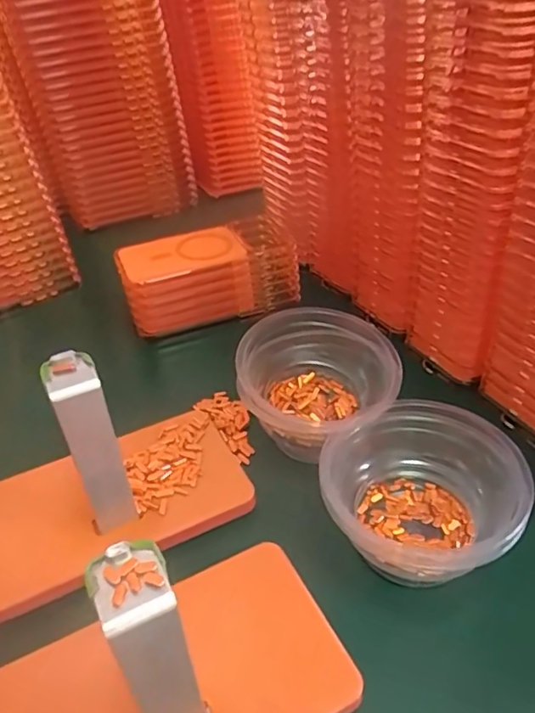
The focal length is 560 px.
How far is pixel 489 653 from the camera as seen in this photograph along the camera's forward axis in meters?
0.414

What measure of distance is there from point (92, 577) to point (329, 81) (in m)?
0.405

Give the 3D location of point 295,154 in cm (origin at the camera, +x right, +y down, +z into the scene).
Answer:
(2.6, -18.9, 52.8)

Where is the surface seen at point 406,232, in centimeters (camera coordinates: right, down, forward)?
(10.7, -9.6, 43.4)

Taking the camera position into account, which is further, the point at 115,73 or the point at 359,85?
the point at 115,73

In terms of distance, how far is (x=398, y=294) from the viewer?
47.8 cm

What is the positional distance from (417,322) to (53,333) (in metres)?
0.396

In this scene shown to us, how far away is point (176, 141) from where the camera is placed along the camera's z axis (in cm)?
69.6

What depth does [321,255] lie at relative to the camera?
0.570 meters

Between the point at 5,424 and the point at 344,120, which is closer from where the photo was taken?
the point at 344,120

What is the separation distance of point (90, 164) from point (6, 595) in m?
0.540

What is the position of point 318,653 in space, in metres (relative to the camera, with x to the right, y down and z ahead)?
(0.025, 0.147, 0.279)

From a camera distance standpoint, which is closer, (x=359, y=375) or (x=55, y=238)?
(x=359, y=375)

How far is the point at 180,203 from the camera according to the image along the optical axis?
0.737 m

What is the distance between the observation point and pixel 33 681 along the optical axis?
27.8cm

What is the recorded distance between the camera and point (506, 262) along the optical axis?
37.2 cm

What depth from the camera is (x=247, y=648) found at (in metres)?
0.285

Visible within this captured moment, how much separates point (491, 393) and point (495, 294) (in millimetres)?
78

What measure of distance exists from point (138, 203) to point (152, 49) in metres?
0.176

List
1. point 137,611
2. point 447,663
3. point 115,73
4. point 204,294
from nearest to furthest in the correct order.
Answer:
point 137,611
point 447,663
point 204,294
point 115,73

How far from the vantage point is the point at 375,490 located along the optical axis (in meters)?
0.360

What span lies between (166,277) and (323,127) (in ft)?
0.612

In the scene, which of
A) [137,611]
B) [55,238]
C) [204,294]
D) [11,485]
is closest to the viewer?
[137,611]
